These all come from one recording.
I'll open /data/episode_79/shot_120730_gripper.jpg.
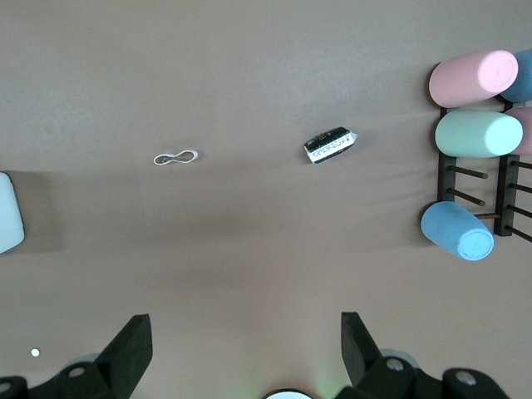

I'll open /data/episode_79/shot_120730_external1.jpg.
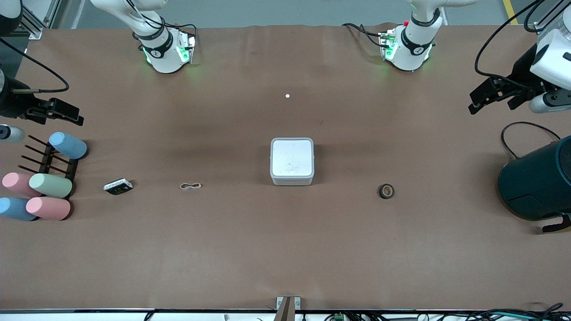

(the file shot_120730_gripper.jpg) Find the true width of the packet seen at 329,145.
0.040 meters
